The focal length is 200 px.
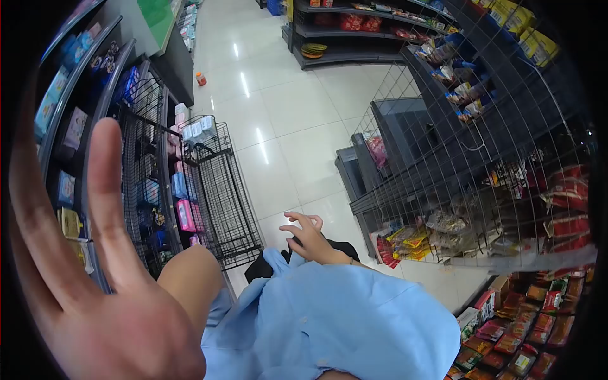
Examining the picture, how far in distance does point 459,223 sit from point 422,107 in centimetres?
46.1

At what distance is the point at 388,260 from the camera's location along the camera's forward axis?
1161mm

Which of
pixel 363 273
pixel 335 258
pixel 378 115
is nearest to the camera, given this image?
pixel 363 273

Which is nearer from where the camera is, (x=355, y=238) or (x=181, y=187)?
(x=181, y=187)

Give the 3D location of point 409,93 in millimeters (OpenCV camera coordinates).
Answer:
(345, -350, 517)

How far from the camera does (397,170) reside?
0.747m

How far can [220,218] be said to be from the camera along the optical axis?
1088 mm

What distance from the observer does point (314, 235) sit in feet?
1.397

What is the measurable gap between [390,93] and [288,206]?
1053mm

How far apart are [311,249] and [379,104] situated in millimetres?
664

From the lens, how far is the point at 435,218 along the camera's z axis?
0.696 metres

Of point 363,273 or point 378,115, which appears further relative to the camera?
point 378,115

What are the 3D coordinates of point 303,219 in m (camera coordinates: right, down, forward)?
(-0.007, 0.050, 0.446)

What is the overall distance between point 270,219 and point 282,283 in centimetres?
119.8

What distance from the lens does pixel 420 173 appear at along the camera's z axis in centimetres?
60.4

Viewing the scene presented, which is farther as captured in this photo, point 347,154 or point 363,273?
point 347,154

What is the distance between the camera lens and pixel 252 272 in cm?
67.4

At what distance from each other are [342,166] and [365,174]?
1.106ft

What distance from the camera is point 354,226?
58.39 inches

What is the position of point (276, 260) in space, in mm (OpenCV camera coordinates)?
(-82, 174, 514)

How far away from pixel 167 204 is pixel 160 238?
0.221 m

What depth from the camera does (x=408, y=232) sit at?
91.3 centimetres

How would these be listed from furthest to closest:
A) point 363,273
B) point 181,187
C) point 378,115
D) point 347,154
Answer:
point 347,154, point 181,187, point 378,115, point 363,273
